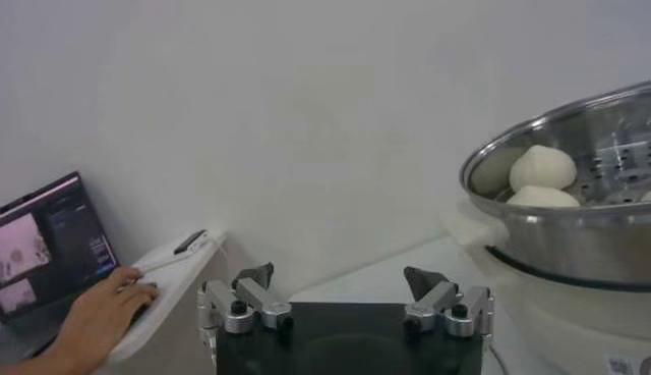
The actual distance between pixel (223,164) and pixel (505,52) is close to 57.8cm.
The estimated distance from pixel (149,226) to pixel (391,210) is 54.0cm.
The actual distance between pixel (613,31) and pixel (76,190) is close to 106.4cm.
